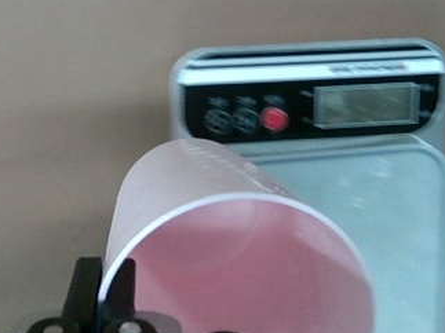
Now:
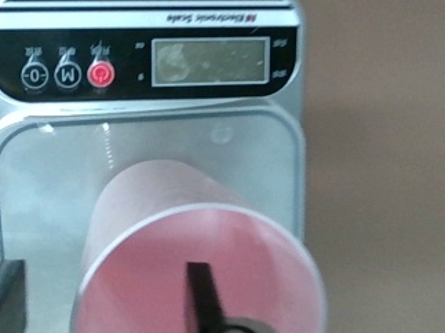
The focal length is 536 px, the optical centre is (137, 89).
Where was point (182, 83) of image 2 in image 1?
[342, 124]
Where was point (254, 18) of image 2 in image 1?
[403, 67]
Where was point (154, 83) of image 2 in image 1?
[318, 124]
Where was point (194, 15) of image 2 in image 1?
[352, 67]
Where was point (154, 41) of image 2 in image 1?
[317, 89]
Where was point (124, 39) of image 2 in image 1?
[293, 89]
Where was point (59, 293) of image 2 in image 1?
hidden
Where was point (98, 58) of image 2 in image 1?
[270, 105]
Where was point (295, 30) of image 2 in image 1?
[439, 77]
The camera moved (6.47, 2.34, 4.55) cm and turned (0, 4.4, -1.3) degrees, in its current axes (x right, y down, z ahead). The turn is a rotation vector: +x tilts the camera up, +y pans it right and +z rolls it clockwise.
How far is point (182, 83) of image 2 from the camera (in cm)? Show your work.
In image 1: (342, 124)
Lens distortion: small
With the camera's turn undone = (342, 124) rotated by (0, -4.4, 1.3) degrees = (295, 127)
Parallax in x = 295 − 182 = 113 px
Pixels from centre = 295 − 137 = 158 px
Depth = (focal length × move right − pixels from centre × move ahead) / parallax = (536 × 6.47 − 158 × 4.55) / 113 = (3467.92 − 718.9) / 113 = 2749.02 / 113 = 24.3 cm
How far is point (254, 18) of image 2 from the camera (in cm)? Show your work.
In image 1: (403, 67)
Lens distortion: small
With the camera's turn undone = (403, 67) rotated by (0, -4.4, 1.3) degrees = (354, 73)
Parallax in x = 354 − 254 = 100 px
Pixels from centre = 354 − 137 = 217 px
Depth = (focal length × move right − pixels from centre × move ahead) / parallax = (536 × 6.47 − 217 × 4.55) / 100 = (3467.92 − 987.35) / 100 = 2480.57 / 100 = 24.8 cm
